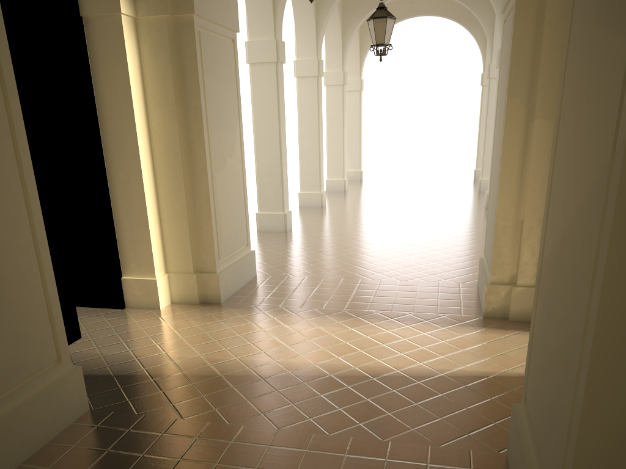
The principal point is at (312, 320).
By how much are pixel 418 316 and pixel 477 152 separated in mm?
16962

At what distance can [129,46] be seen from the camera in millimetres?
6306

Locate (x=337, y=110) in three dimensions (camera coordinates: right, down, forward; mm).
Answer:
(834, -7228, 18495)

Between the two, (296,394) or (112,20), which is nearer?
(296,394)

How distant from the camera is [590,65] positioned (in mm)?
2379

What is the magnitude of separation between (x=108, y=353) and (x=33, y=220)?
2.19 metres

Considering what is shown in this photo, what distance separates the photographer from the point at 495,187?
6590mm

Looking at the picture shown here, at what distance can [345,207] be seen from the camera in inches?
616

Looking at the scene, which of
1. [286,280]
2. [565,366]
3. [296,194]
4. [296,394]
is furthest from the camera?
[296,194]

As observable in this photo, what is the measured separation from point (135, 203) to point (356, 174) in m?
17.1

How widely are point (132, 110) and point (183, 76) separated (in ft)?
2.46

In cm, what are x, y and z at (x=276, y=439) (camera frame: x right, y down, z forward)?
(-29, 94, 419)

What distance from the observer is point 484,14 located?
16569 mm

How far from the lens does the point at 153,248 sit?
7.08 m

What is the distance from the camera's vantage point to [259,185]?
12.2m

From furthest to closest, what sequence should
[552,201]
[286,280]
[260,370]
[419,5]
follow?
[419,5]
[286,280]
[260,370]
[552,201]

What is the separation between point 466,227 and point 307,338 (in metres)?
7.48

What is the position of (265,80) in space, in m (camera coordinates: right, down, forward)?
(-1.02, -5.09, 11.36)

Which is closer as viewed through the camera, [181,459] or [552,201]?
[552,201]

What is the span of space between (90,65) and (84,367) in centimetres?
364

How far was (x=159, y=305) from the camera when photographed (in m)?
7.25

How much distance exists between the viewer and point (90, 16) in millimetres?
6195

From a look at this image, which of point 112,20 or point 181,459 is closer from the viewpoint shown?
point 181,459
